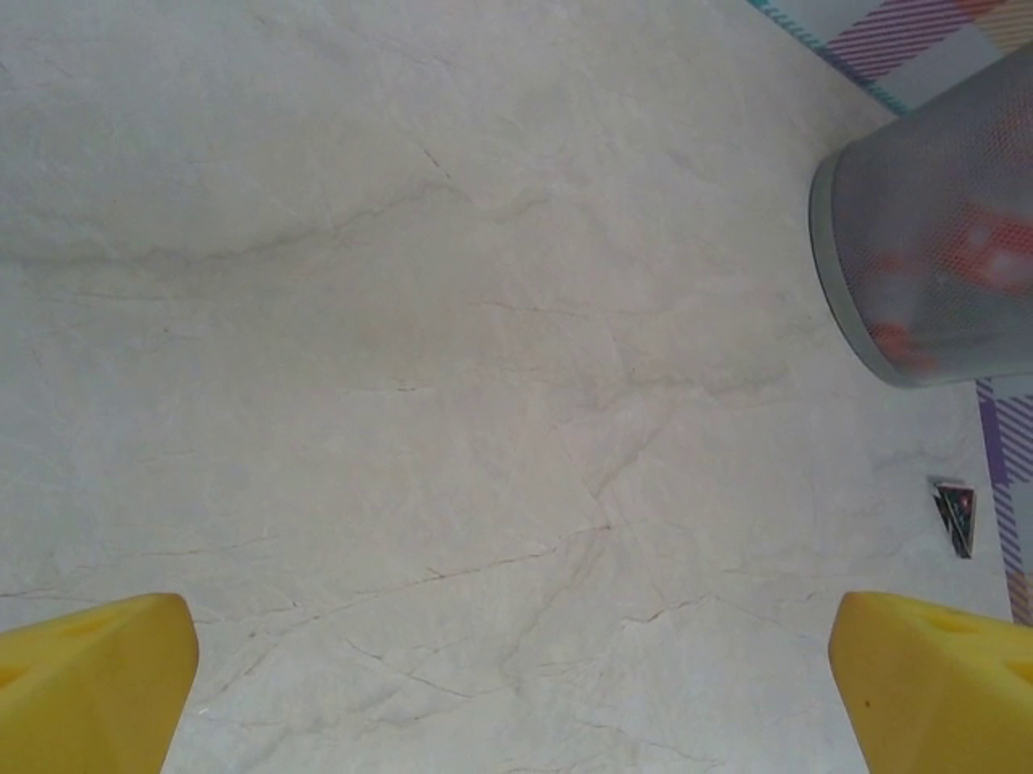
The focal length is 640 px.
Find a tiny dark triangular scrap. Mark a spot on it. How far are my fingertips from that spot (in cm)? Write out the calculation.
Where the fingertips would meet: pixel (512, 628), depth ~ 9.3 cm
Tiny dark triangular scrap: pixel (956, 500), depth ~ 52.3 cm
Forward = object depth - fingertip depth = 52.3 - 9.3 = 43.0 cm
Right of the fingertips ~ 37.3 cm
Down from the fingertips ~ 5.8 cm
Distance = sqrt(forward**2 + right**2 + down**2) = sqrt(43.0**2 + 37.3**2 + 5.8**2) = 57.2 cm
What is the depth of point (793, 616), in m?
0.386
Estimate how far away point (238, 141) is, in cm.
25.2
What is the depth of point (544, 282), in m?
0.327
